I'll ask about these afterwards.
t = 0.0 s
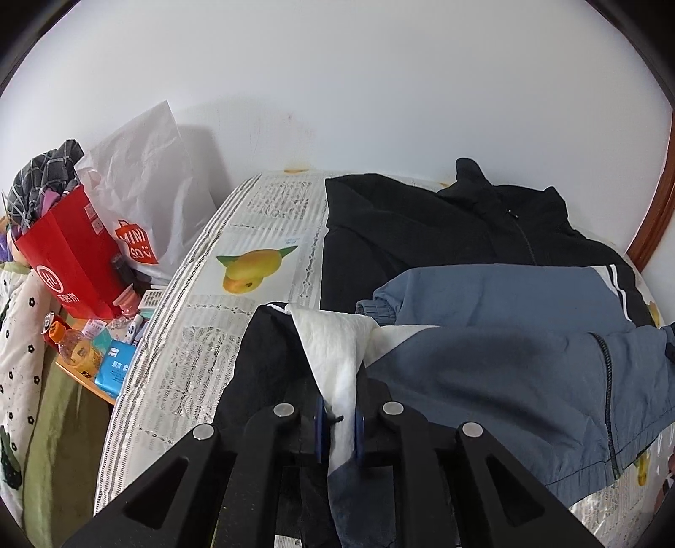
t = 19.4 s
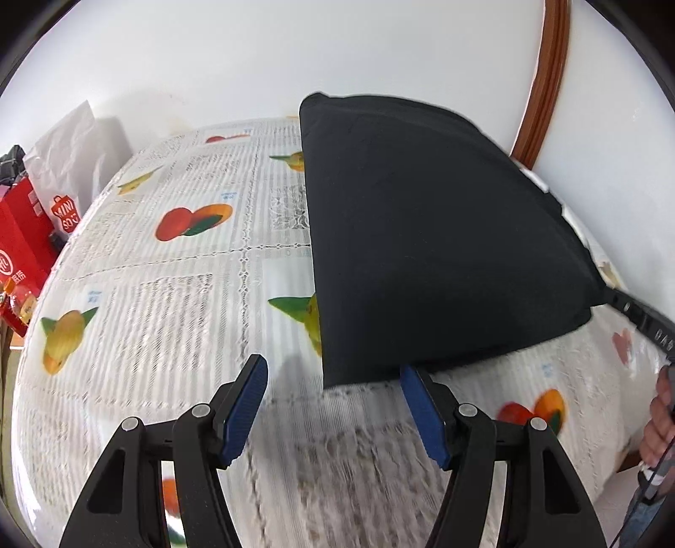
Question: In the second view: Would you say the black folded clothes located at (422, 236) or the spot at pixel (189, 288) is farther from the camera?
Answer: spot at pixel (189, 288)

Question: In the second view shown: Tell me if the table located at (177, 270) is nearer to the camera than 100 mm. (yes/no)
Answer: no

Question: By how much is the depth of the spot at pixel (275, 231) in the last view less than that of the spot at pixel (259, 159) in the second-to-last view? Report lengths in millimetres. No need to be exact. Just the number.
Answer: 161

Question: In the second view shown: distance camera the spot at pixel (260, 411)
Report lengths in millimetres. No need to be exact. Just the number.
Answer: 126

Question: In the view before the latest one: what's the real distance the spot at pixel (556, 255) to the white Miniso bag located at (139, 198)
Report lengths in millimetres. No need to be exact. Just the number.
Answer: 617

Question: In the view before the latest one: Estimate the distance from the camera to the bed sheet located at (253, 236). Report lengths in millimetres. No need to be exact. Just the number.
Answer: 272

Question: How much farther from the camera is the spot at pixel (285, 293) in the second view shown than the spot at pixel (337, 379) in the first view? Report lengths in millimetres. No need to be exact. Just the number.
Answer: 80

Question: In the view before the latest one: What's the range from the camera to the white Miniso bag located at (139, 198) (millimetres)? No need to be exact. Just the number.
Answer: 294

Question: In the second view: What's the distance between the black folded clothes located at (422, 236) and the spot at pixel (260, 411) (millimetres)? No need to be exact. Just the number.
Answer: 131

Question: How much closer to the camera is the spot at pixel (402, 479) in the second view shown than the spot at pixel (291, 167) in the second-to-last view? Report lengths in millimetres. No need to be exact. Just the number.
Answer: 276

